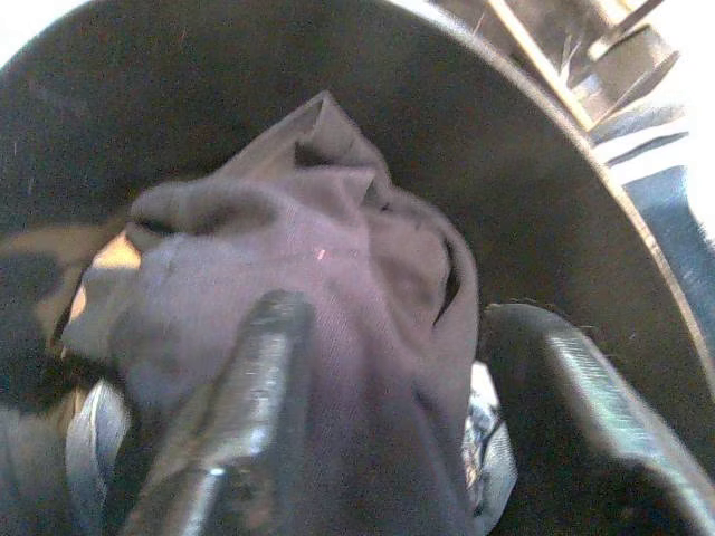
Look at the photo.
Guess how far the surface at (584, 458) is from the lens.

2.4 in

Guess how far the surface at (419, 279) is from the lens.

8.9 in

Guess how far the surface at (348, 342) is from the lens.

5.5 in

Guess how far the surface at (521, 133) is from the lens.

10.1 in

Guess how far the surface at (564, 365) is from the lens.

2.8 in

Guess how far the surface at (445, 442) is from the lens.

5.2 in

